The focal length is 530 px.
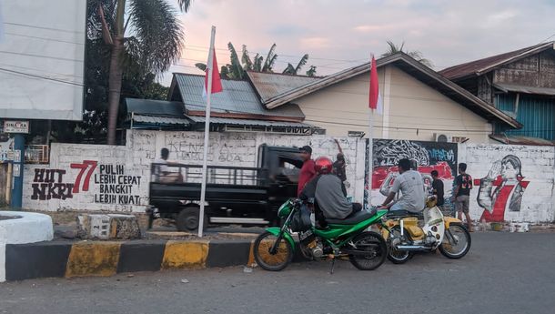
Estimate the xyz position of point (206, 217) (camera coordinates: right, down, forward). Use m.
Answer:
(-1.38, 1.16, 10.19)

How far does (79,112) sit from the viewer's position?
15406mm

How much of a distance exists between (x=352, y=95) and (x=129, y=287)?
15260mm

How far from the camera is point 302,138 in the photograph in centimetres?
1495

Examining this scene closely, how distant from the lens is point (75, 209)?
47.7 feet

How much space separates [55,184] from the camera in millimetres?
14539

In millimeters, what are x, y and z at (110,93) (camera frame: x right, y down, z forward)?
(-6015, -2295, 18969)

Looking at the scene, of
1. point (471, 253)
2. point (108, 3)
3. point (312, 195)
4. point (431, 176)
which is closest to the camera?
point (312, 195)

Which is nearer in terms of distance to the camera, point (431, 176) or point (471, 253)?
point (471, 253)

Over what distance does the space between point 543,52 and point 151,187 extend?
64.6 feet

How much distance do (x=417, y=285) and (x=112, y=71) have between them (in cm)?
1493

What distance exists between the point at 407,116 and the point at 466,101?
8.44 feet

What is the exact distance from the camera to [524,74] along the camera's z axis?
22656mm

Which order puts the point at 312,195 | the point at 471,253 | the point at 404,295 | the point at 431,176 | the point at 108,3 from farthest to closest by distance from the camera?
the point at 108,3, the point at 431,176, the point at 471,253, the point at 312,195, the point at 404,295

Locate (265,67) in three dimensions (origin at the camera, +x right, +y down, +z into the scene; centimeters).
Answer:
(-70, -511, 3017)

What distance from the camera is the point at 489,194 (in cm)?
1481

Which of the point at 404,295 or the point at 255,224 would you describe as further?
the point at 255,224

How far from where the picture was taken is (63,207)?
14.5 m

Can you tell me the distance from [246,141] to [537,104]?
1479 centimetres

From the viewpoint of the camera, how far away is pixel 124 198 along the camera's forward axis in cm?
1472

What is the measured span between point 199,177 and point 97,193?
456 cm

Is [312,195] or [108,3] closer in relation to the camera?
[312,195]

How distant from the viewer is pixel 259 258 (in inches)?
292
